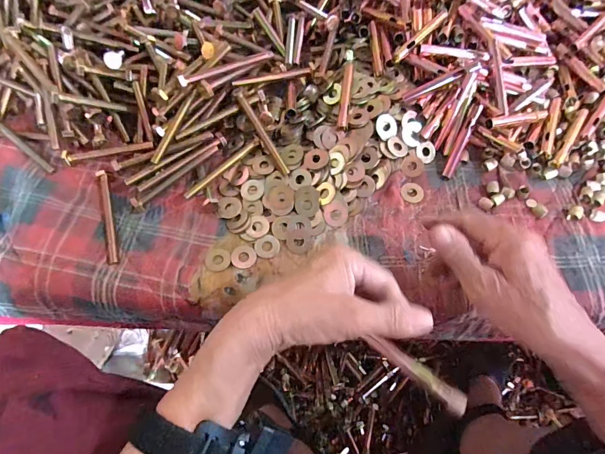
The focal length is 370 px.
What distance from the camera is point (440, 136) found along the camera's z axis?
0.407 metres

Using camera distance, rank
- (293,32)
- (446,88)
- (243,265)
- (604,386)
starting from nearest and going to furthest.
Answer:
(604,386), (243,265), (446,88), (293,32)

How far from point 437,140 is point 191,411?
0.352 meters

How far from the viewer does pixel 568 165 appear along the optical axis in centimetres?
39.1

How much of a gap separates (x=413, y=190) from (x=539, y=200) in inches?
5.18

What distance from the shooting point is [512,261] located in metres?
0.252

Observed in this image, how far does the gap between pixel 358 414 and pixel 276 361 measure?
0.165m

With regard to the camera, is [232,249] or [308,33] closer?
[232,249]

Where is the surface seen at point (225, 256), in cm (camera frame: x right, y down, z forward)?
(-7.6, 3.0, 37.1)

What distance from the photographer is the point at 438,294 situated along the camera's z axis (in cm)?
34.7

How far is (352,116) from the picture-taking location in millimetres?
404

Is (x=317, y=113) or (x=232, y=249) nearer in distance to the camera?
(x=232, y=249)

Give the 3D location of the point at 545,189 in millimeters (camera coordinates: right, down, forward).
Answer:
(259, -40, 384)

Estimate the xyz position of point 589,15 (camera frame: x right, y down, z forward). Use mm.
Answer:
(360, -265, 456)

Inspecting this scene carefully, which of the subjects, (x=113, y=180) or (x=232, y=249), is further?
(x=113, y=180)

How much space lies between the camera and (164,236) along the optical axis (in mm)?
384

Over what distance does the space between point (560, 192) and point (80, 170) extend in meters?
0.516

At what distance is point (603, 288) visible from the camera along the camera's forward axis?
335 mm

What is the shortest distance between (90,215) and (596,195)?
52.0 centimetres

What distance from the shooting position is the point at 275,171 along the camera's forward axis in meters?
0.403

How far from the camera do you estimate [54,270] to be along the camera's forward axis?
14.20 inches

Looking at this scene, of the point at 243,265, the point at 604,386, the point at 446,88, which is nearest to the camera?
the point at 604,386

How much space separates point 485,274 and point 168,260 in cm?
28.3
